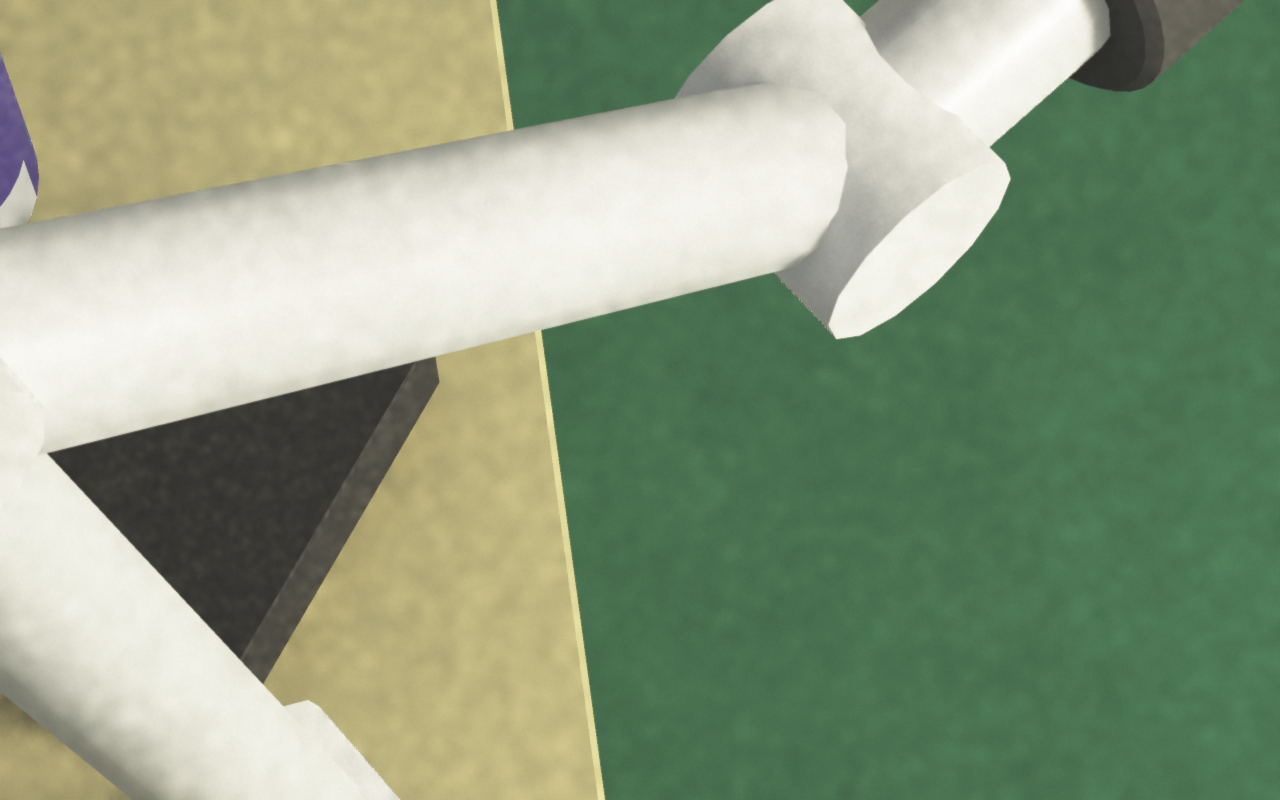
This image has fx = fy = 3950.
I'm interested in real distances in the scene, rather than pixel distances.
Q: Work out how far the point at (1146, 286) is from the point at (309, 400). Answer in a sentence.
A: The vector from the point at (1146, 286) to the point at (309, 400) has a length of 31.6 inches.
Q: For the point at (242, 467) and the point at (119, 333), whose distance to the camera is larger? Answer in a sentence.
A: Of the two, the point at (242, 467) and the point at (119, 333), the farther is the point at (242, 467).
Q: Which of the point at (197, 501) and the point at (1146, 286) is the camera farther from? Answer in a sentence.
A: Of the point at (197, 501) and the point at (1146, 286), the one sitting further away is the point at (1146, 286).
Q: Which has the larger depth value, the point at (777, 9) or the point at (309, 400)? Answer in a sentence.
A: Between the point at (309, 400) and the point at (777, 9), the one that lies farther from the camera is the point at (309, 400).
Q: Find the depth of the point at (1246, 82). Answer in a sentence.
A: As far as I can tell, the point at (1246, 82) is 77.3 inches from the camera.
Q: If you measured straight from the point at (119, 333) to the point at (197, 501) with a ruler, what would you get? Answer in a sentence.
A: Measured point to point, the point at (119, 333) and the point at (197, 501) are 19.1 inches apart.
